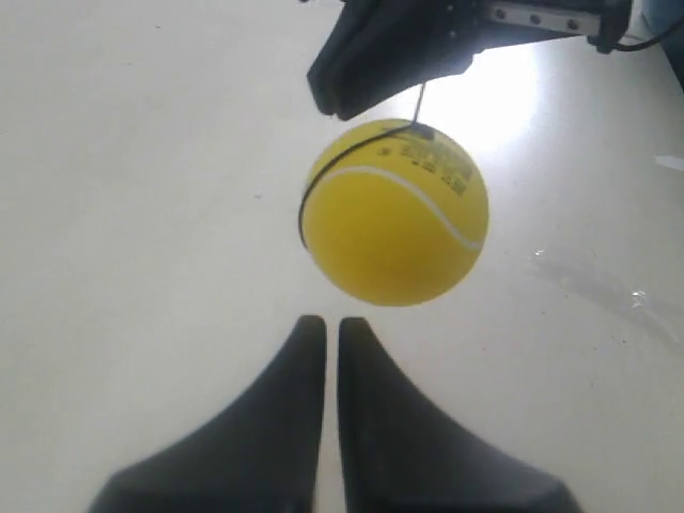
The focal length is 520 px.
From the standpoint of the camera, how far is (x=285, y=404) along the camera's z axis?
0.076m

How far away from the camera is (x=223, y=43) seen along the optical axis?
0.503m

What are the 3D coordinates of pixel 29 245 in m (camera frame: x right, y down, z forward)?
(-0.174, 0.007, 0.298)

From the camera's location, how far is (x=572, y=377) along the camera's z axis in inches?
10.73

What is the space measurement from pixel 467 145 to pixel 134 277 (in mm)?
267

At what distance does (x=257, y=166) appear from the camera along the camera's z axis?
1.217 feet

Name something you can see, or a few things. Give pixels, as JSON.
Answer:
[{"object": "ball", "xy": [394, 212]}]

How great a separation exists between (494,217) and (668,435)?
15.8 cm

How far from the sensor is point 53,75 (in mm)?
430

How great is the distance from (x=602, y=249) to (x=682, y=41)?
0.395m

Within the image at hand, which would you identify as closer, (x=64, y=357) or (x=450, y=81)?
(x=64, y=357)

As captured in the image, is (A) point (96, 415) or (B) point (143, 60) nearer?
(A) point (96, 415)

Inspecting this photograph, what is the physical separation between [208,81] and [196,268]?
213mm

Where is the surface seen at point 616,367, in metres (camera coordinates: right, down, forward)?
(0.146, 0.071, 0.281)

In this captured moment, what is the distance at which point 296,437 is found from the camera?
67 mm

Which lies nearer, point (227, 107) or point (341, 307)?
point (341, 307)

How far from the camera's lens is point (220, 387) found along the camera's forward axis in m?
0.247

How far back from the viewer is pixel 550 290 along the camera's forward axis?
31.5 cm
